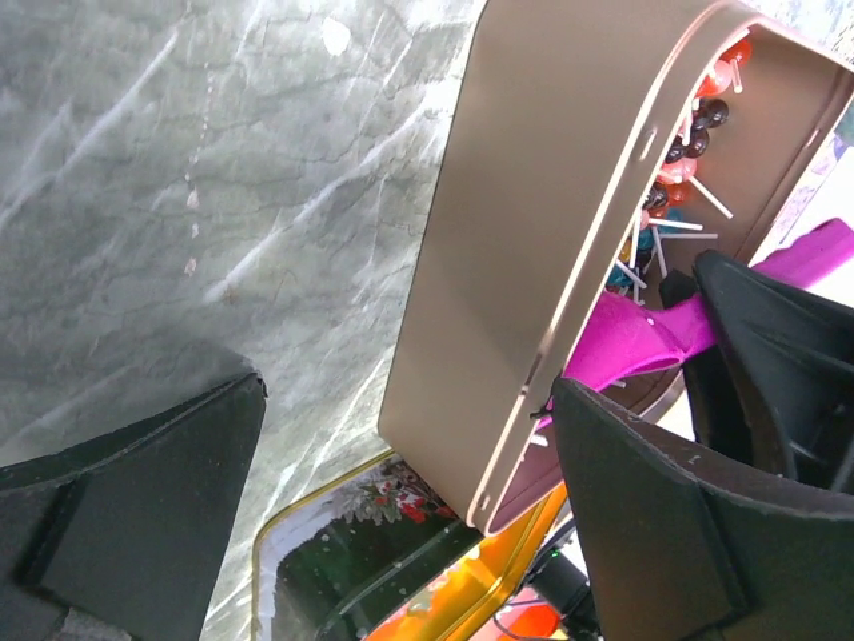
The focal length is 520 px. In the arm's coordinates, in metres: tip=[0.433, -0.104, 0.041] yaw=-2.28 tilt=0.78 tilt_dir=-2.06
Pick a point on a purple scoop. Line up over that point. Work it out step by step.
Purple scoop: at (627, 339)
Where the gripper would land: (340, 332)
Error right in the picture ≈ 0.098 m
Error up in the picture ≈ -0.029 m
Picture right, in the arm's axes = (cos(yaw), sin(yaw)) = (cos(-2.28), sin(-2.28)) = (-0.651, -0.759)
Picture up, in the arm's axes = (-sin(yaw), cos(yaw)) = (0.759, -0.651)
Move = error right × picture right + error up × picture up = 0.098 × (-0.651, -0.759) + (-0.029) × (0.759, -0.651) = (-0.086, -0.056) m
New position = tip + move = (0.433, -0.104) + (-0.086, -0.056) = (0.347, -0.160) m
Distance to move = √((-0.086)² + (-0.056)²) = 0.103 m
Already lined up (within 0.02 m)? 0.103 ≥ 0.02, so no
